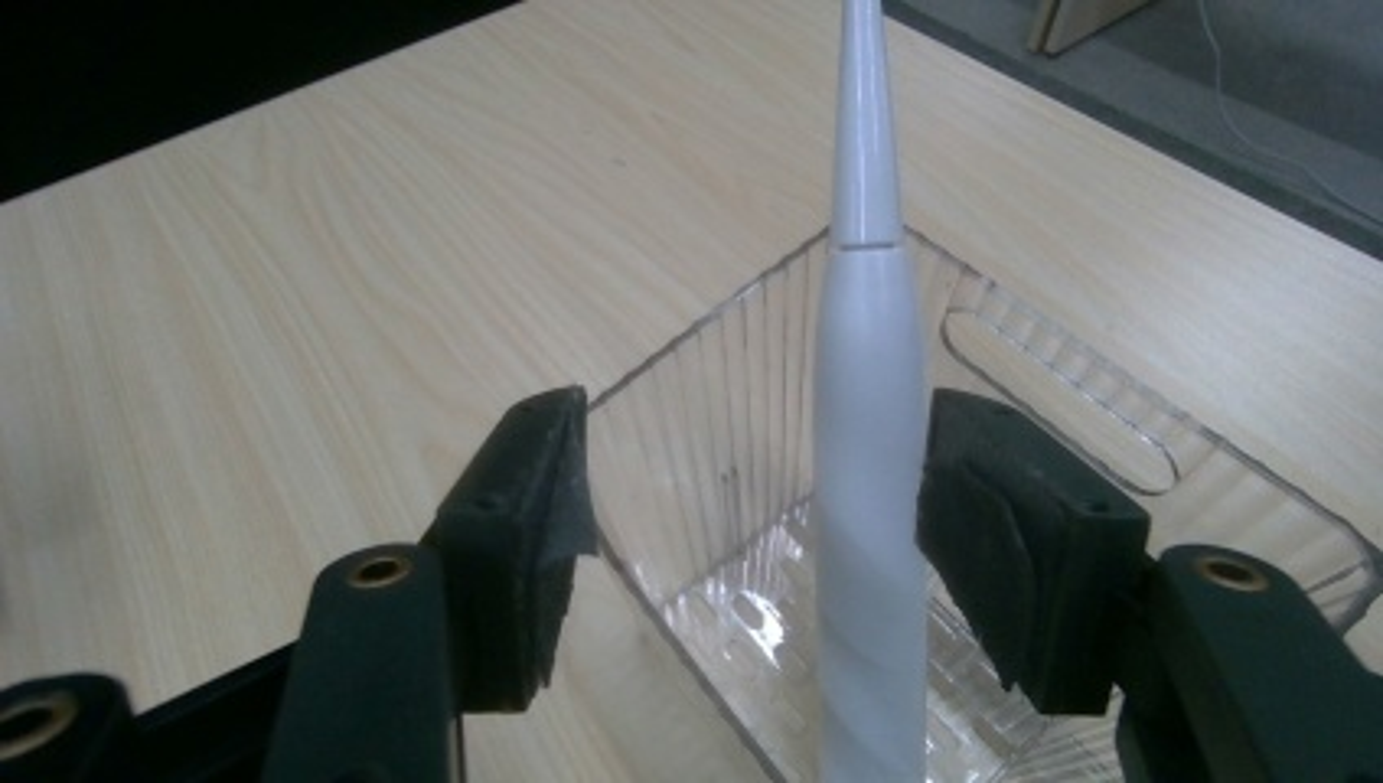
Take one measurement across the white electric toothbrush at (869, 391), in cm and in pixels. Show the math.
Physical span ~ 2.3 cm
Edges: (817, 391), (927, 391)
Span in pixels = 927 - 817 = 110 px
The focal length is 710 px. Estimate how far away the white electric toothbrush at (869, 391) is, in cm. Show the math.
Depth = focal length * physical span / span in pixels = 710 * 2.3 / 110 = 14.8 cm
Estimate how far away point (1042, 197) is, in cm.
32.6
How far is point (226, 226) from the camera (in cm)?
34.5
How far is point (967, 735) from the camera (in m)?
0.197
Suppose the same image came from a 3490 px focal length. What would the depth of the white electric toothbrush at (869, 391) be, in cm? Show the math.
Depth = focal length * physical span / span in pixels = 3490 * 2.3 / 110 = 73.0 cm
